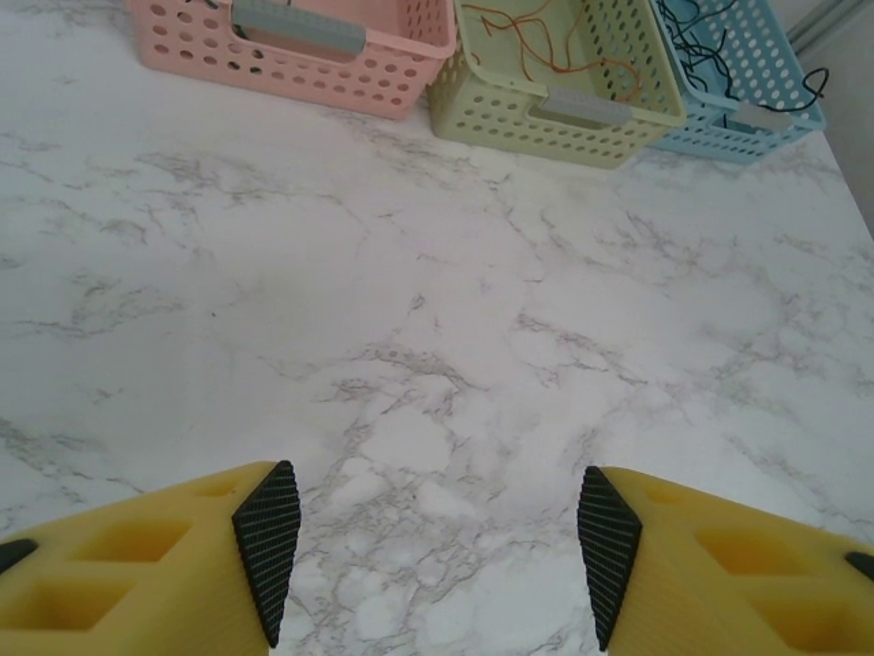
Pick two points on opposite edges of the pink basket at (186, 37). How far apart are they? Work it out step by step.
Real size ≈ 20.4 cm
Edge pixels: (141, 59), (445, 59)
Apparent size = 445 − 141 = 304 px
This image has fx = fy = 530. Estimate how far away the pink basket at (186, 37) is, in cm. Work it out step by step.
Distance = focal length × real size / apparent size = 530 × 20.4 / 304 = 35.6 cm
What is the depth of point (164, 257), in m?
0.321
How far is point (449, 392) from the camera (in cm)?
36.2
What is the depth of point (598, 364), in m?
0.422
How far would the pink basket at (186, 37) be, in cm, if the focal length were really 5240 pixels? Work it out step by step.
Distance = focal length × real size / apparent size = 5240 × 20.4 / 304 = 351.6 cm
